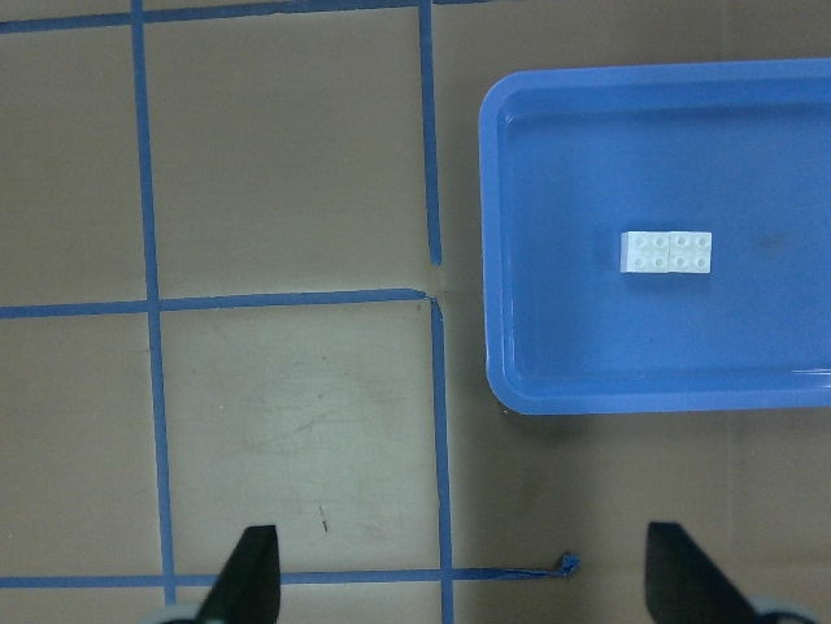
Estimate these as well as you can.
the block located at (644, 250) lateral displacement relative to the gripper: 0.17 m right
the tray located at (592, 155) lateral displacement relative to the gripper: 0.13 m right
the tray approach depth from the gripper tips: 0.35 m
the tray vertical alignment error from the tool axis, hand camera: 0.15 m up
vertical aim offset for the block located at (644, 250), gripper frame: 0.07 m up
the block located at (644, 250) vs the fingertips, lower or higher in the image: higher
